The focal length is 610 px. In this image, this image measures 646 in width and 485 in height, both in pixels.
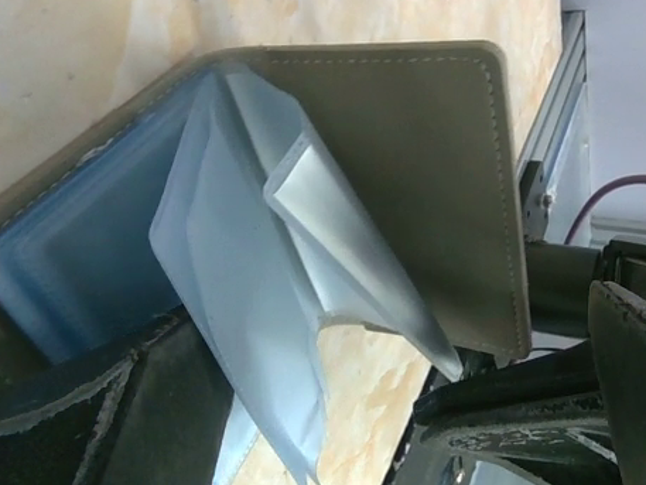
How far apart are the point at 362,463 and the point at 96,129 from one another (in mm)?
193

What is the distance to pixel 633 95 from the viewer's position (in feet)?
1.980

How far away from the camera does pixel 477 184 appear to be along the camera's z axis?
5.57 inches

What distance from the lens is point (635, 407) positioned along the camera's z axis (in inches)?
4.33

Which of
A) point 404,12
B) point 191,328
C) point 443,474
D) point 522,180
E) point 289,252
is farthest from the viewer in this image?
point 522,180

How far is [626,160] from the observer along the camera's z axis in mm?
668

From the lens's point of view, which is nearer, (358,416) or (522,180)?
(358,416)

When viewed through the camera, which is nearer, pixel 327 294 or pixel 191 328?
pixel 191 328

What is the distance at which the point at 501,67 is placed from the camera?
0.121m

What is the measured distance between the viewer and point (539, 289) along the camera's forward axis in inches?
15.01

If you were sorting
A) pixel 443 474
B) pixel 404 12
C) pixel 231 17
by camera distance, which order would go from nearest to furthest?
pixel 231 17, pixel 404 12, pixel 443 474

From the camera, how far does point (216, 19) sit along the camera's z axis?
164 mm

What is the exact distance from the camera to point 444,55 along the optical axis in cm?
12.4

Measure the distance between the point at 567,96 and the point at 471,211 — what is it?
1.525 ft

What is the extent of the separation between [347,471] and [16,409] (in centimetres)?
20.2

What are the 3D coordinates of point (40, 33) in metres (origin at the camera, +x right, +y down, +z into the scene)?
(-0.054, -0.041, 0.126)

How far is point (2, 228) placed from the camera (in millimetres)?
121

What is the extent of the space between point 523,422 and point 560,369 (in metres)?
0.016

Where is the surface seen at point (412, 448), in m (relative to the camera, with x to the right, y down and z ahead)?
(0.047, 0.107, 0.318)

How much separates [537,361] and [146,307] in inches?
3.70

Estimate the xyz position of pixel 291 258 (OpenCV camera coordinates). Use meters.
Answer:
(-0.007, 0.003, 0.146)

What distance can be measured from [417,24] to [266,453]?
0.604ft

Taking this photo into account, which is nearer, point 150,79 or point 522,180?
point 150,79
